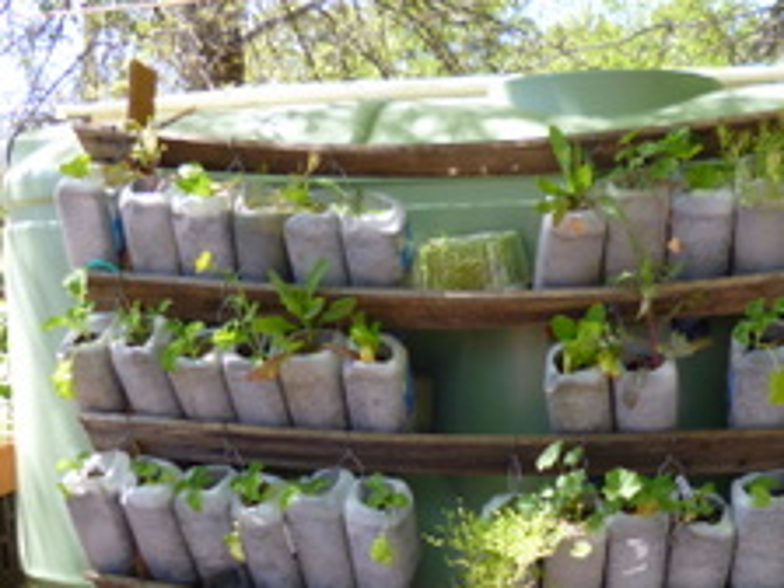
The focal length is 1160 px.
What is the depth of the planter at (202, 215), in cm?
223.3
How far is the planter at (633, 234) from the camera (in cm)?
188.1
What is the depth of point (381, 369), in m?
1.927
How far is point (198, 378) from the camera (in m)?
1.981
